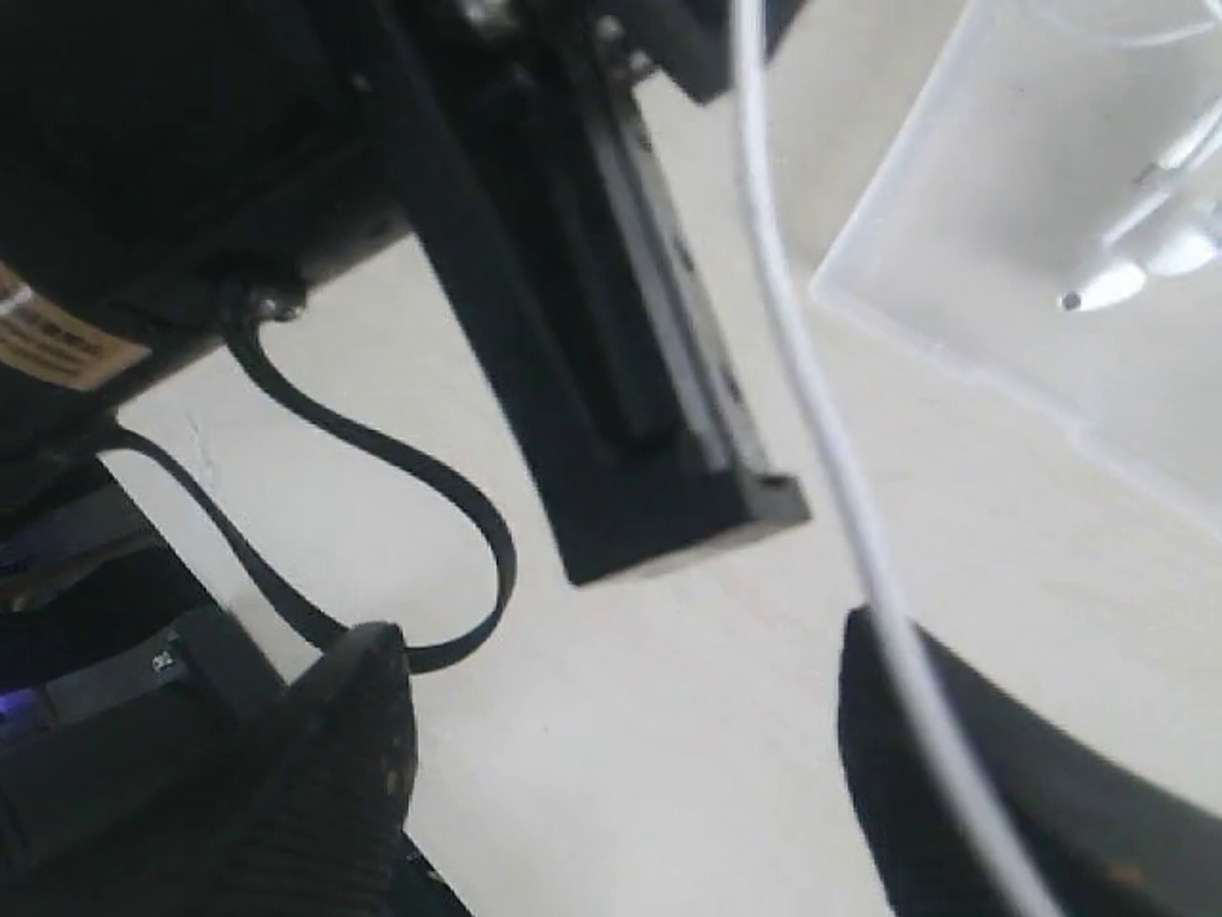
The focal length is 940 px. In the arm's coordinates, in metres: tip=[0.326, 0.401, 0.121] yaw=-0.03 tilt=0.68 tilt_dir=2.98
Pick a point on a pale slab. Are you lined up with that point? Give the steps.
Pale slab: at (993, 213)
Where the gripper would land if lowered straight down: (972, 449)
Gap right in the image ≈ -0.003 m
Gap up in the image ≈ 0.055 m
Image right, in the arm's axes = (cos(yaw), sin(yaw)) = (cos(-0.03), sin(-0.03)) = (1.000, -0.030)
Image up, in the arm's axes = (-sin(yaw), cos(yaw)) = (0.030, 1.000)
Move = gap right × image right + gap up × image up = -0.003 × (1.000, -0.030) + 0.055 × (0.030, 1.000) = (-0.001, 0.055) m
Target = tip + move = (0.326, 0.401) + (-0.001, 0.055) = (0.325, 0.456) m
Length of the move = √((-0.001)² + 0.055²) = 0.055 m
Lined up (within 0.02 m)? 0.055 ≥ 0.02, so no
